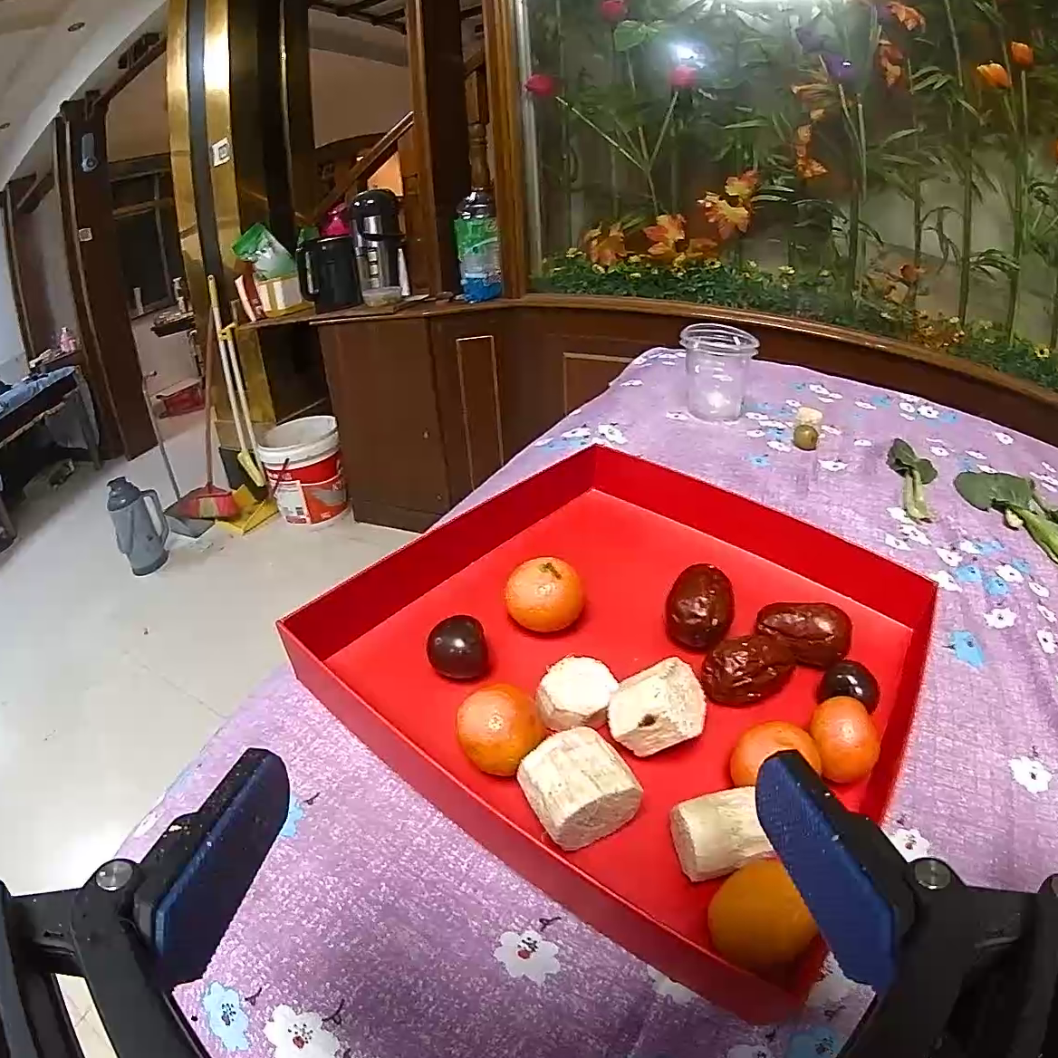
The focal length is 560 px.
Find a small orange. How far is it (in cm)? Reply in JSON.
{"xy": [844, 734], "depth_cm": 17.6}
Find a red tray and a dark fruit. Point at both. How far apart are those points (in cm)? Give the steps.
Red tray: at (628, 522), depth ≈ 33.8 cm
Dark fruit: at (457, 652), depth ≈ 22.9 cm
Gap in the image plane ≈ 11.4 cm
Depth gap = 33.8 − 22.9 = 10.9 cm
Straight-line distance = √(gap in the image plane² + depth gap²) = √(11.4² + 10.9²) = 15.8 cm
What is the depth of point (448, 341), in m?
1.402
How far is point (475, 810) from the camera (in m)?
0.162
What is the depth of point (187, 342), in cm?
346.1
